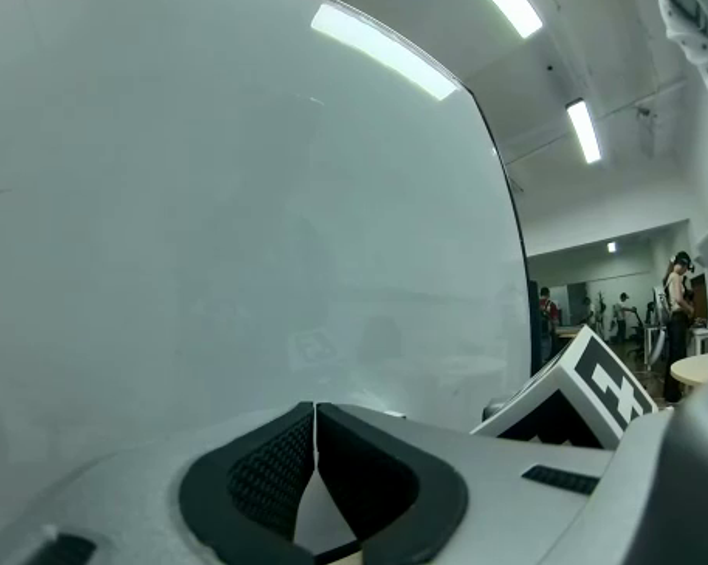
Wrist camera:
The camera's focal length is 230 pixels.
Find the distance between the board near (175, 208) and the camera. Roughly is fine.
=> ~14cm.
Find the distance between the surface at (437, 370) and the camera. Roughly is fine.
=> ~26cm.
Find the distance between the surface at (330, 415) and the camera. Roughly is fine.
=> ~9cm.
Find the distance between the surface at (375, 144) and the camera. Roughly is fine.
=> ~27cm.
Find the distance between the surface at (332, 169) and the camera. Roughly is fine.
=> ~22cm.
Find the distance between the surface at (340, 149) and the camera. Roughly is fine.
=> ~23cm.
